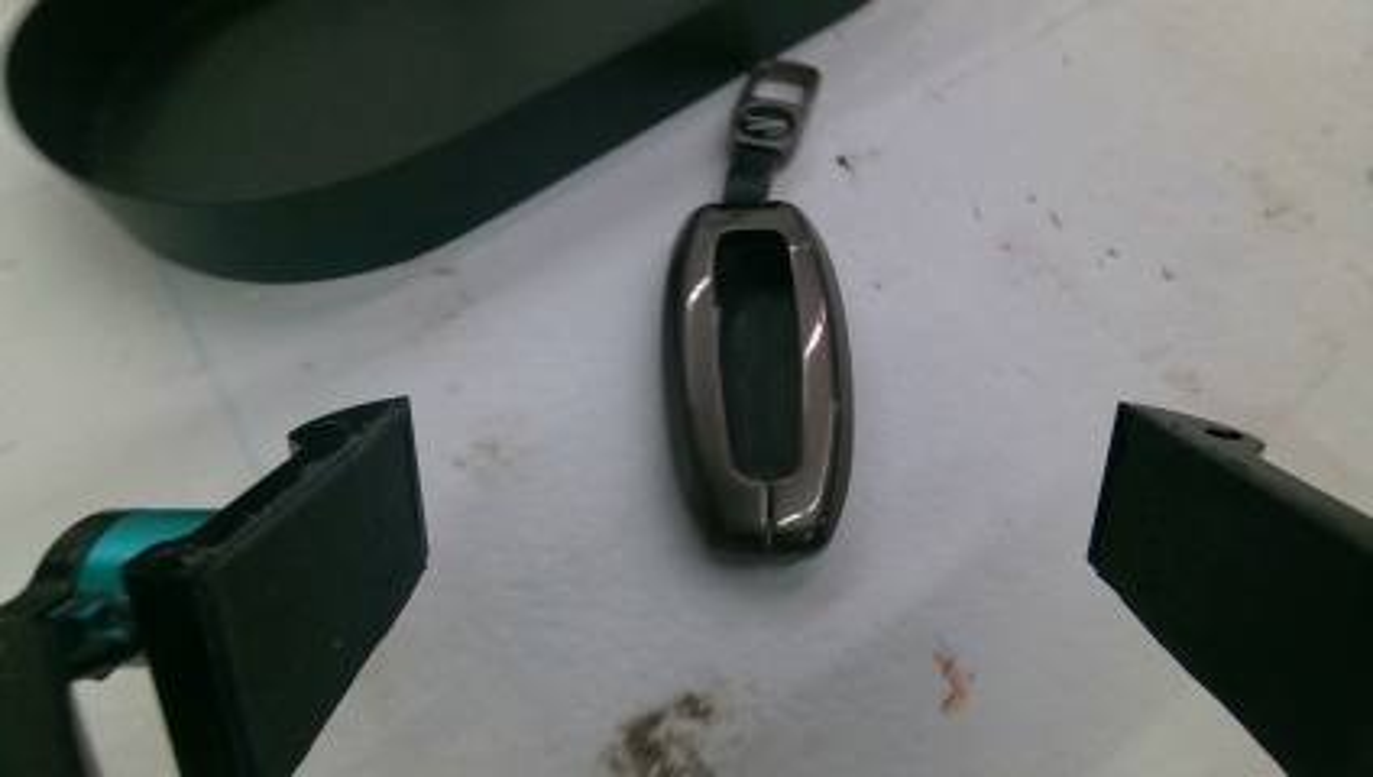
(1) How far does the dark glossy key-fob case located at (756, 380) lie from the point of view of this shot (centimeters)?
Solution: 15.3
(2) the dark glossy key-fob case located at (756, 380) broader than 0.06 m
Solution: No
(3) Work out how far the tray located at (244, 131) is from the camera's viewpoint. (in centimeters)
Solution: 21.3
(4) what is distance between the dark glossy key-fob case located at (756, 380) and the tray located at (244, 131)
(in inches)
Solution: 7.0
